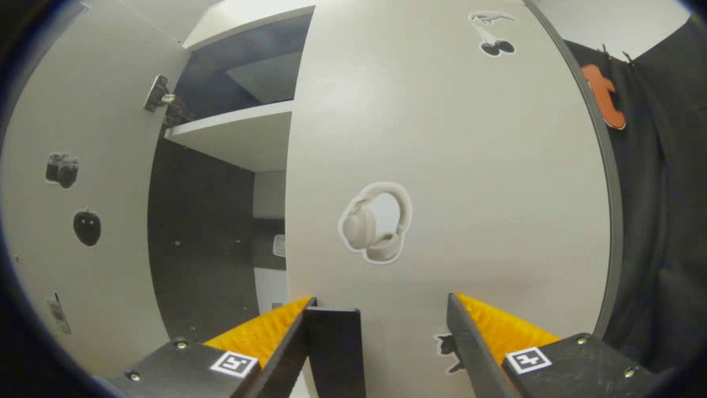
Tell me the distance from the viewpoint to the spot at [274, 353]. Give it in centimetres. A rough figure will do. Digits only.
9
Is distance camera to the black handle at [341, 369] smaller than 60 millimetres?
Nope
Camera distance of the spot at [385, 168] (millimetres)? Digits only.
166
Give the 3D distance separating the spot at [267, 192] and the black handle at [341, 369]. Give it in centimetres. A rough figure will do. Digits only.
44
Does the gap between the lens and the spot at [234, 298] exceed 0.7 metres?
Nope
